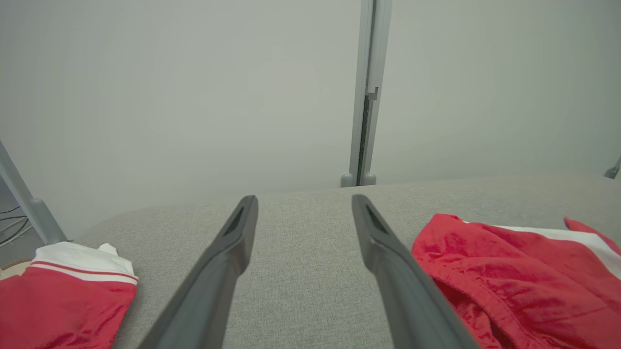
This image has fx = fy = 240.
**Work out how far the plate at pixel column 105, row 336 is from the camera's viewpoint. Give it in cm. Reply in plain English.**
The camera can't see the plate from here.

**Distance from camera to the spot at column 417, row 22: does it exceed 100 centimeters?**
No

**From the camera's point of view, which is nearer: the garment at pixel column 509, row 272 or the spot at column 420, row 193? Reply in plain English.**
Looking at the garment at pixel column 509, row 272 and the spot at column 420, row 193, the camera sits closer to the garment at pixel column 509, row 272.

